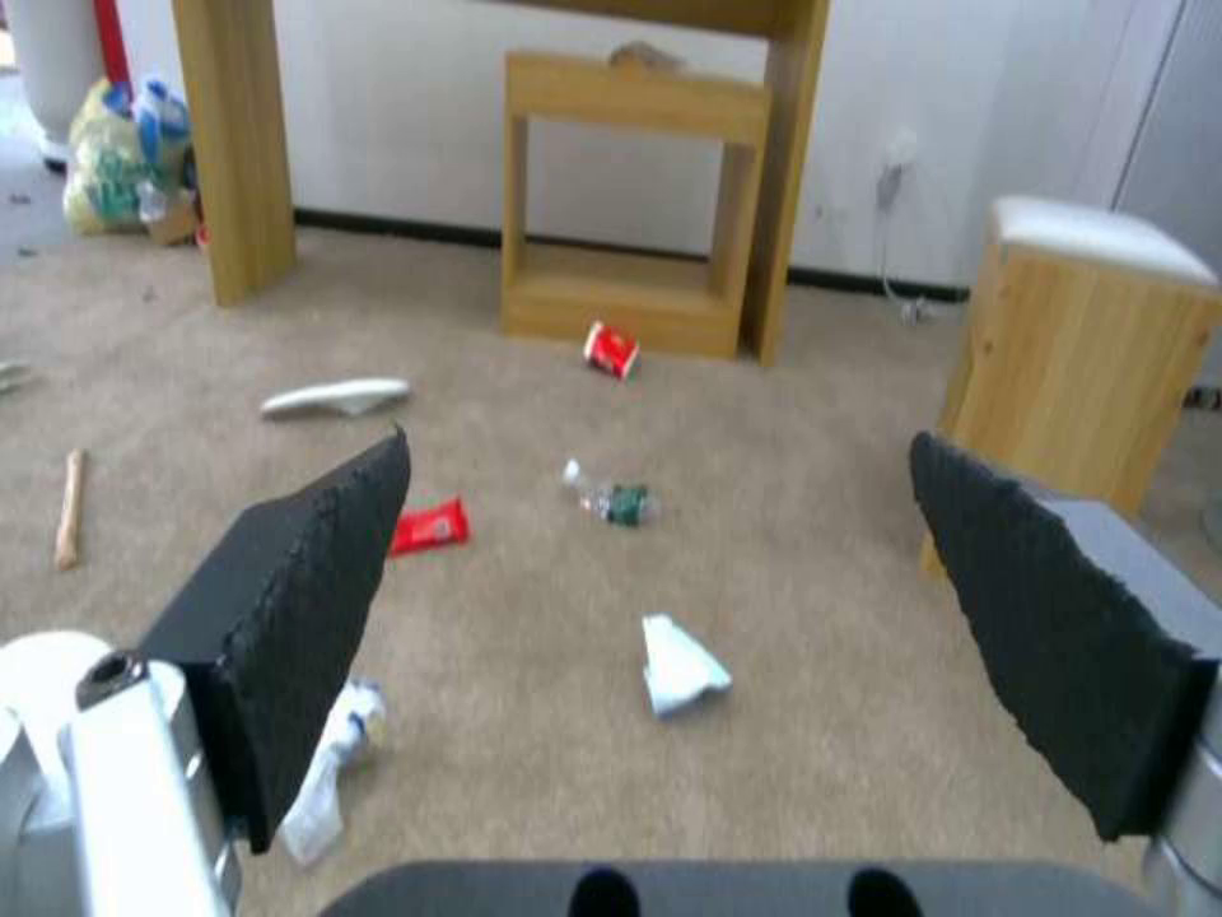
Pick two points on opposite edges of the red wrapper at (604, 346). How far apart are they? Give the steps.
True span ≈ 11.8 cm
Opposite edges: (587, 338), (635, 362)
Span in the image = √((635 − 587)² + (362 − 338)²) = 54 px
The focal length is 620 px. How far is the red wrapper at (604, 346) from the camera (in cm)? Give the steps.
Distance = focal length × true span ÷ span in the image = 620 × 11.8 ÷ 54 = 135.5 cm
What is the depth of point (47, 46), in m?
2.003
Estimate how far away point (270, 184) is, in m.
1.655
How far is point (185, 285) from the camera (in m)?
1.564
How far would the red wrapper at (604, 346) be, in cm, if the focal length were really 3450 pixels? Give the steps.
Distance = focal length × true span ÷ span in the image = 3450 × 11.8 ÷ 54 = 753.9 cm
